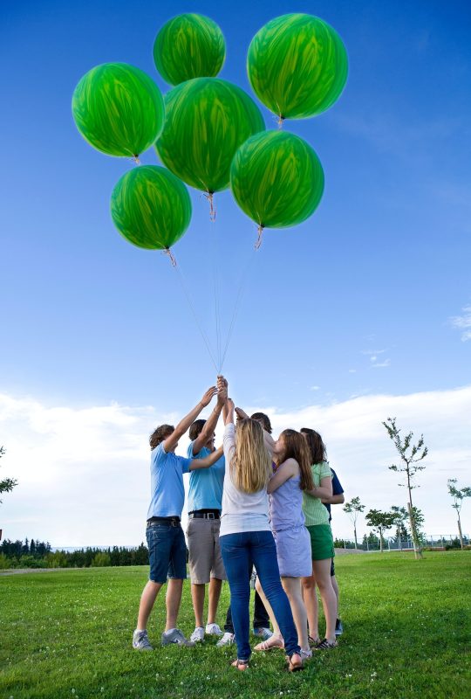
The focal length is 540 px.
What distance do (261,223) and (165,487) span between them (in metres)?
2.84

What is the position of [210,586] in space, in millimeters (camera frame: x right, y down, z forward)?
(-262, 2500, 5734)

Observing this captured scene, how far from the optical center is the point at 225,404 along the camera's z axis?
5371 mm

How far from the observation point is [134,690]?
12.6ft

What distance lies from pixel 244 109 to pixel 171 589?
187 inches

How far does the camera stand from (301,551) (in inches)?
182

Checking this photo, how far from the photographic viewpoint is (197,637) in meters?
5.44

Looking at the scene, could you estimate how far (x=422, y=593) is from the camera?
362 inches

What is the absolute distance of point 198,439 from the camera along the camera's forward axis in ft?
18.6

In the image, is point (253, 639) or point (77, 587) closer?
point (253, 639)

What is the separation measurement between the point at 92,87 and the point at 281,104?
75.2 inches

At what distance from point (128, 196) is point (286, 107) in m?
1.88

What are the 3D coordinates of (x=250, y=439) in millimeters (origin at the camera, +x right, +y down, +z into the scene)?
(125, 734, 4461)

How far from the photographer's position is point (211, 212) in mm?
5895

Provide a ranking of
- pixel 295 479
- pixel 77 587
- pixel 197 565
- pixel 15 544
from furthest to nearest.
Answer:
1. pixel 15 544
2. pixel 77 587
3. pixel 197 565
4. pixel 295 479

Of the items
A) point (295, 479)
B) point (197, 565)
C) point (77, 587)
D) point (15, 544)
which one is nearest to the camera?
point (295, 479)

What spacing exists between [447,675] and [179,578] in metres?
2.55

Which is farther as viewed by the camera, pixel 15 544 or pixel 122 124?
pixel 15 544

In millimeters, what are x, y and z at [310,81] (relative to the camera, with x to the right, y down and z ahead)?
(756, -2678, 5441)

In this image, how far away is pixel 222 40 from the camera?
639 cm

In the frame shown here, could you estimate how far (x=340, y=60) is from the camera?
18.5 feet

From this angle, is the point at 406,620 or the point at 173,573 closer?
the point at 173,573

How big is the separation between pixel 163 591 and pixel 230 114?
1054 cm
